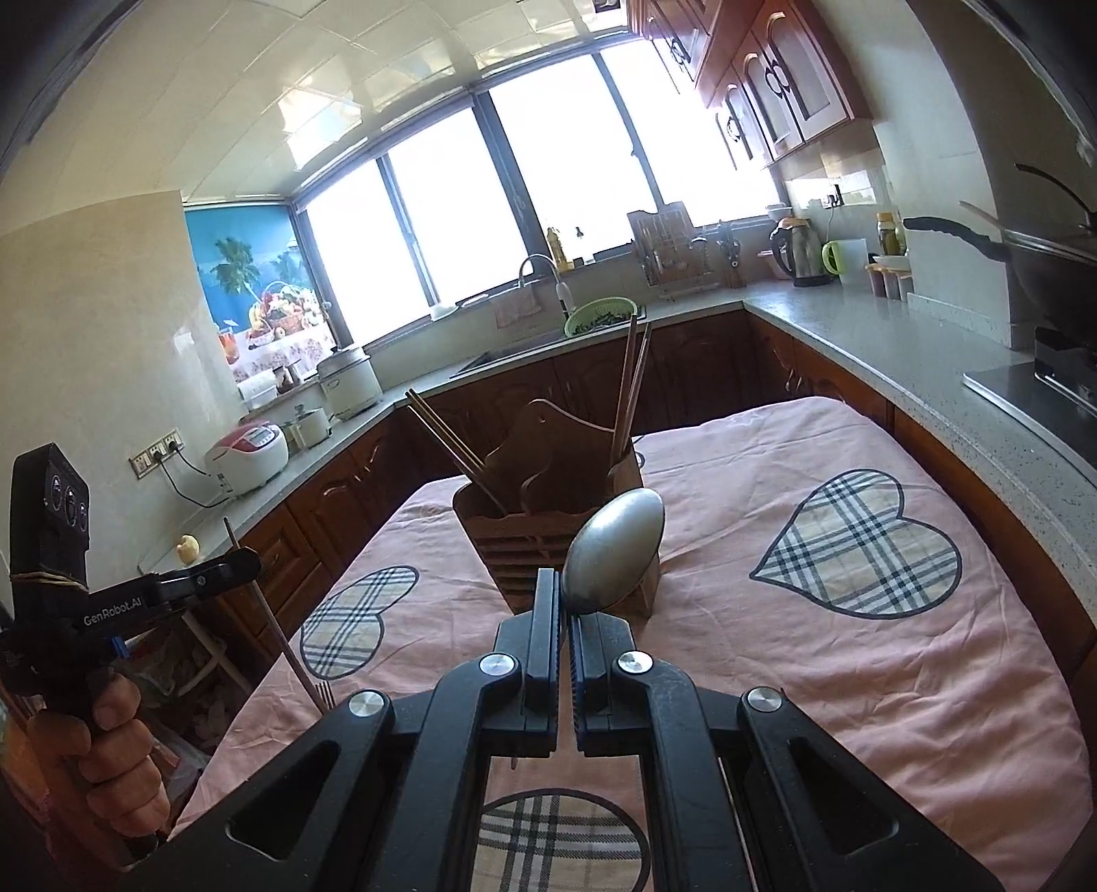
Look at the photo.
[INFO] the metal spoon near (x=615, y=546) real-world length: 4 centimeters
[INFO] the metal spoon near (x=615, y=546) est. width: 2 centimeters
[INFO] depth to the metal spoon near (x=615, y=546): 10 centimeters
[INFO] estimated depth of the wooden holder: 32 centimeters
